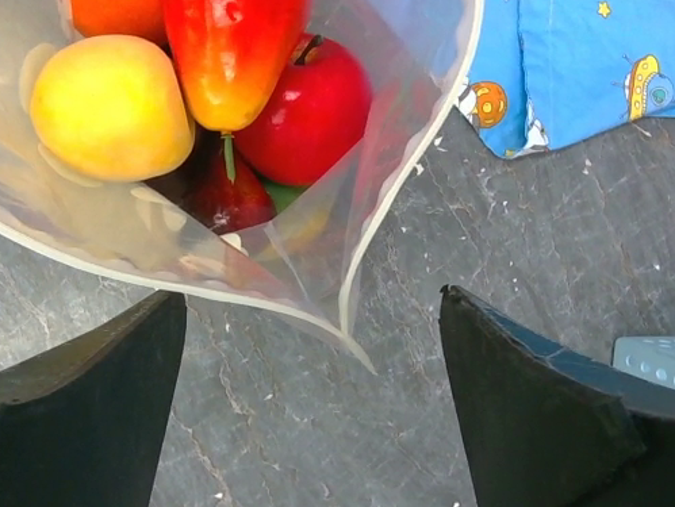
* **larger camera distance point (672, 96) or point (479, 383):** point (672, 96)
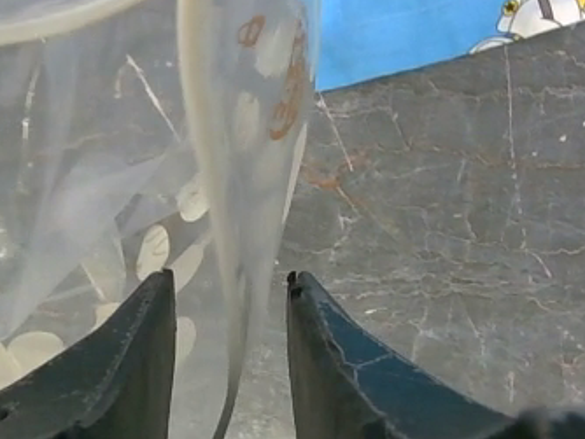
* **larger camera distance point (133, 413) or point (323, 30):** point (323, 30)
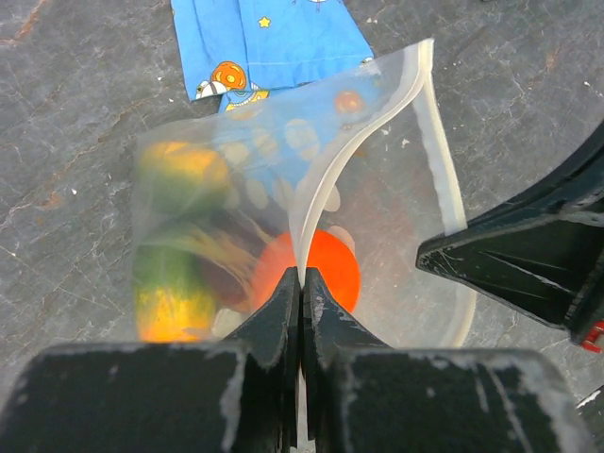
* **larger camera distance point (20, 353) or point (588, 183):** point (20, 353)
